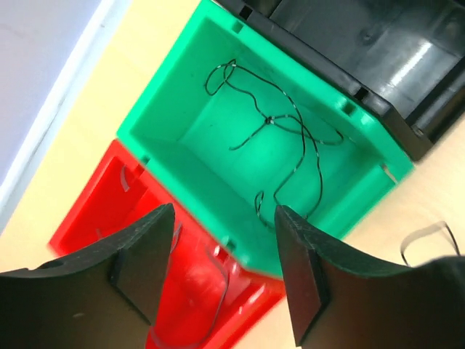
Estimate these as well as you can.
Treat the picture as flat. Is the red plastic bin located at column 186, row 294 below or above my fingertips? below
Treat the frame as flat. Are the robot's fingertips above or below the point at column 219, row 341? above
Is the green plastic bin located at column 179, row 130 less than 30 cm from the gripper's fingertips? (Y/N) Y
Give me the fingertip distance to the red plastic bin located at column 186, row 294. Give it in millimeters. 176
